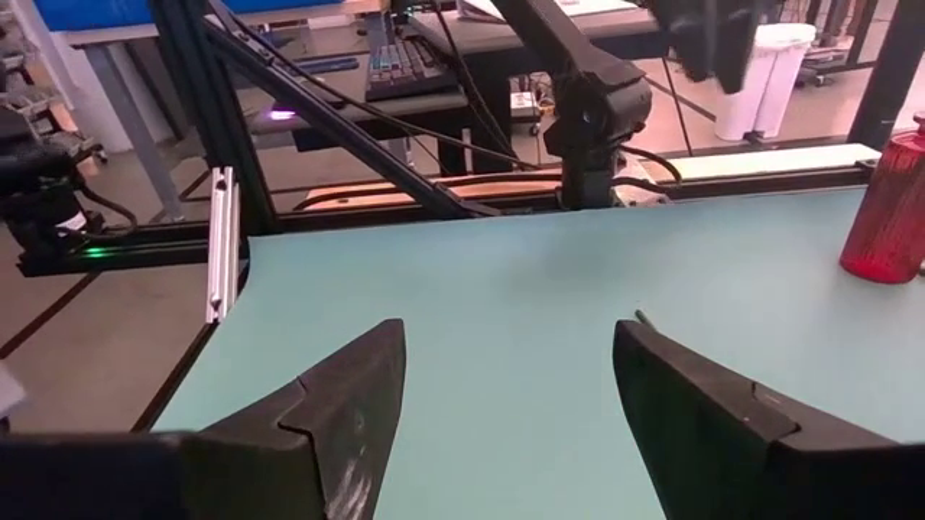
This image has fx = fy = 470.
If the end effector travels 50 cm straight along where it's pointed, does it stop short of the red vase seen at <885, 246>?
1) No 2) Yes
1) No
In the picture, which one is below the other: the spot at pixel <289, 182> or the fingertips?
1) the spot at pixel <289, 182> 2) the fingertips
2) the fingertips
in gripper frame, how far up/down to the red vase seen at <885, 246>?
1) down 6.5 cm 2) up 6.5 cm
1) down 6.5 cm
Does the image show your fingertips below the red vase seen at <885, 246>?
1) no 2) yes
2) yes
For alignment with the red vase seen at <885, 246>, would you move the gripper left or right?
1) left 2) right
2) right
